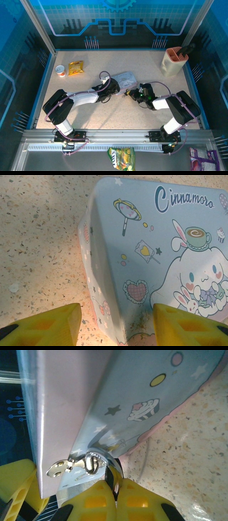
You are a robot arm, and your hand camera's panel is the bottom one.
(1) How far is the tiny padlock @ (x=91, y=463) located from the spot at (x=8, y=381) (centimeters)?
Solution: approximately 81.1 cm
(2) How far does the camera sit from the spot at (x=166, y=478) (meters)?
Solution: approximately 0.097 m
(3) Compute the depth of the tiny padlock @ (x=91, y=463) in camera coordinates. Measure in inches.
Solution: approximately 3.6 in
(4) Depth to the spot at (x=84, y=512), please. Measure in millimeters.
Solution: approximately 58 mm
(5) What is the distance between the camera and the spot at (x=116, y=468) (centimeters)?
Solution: approximately 8.3 cm
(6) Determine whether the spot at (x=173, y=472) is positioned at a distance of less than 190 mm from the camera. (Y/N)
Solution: Y
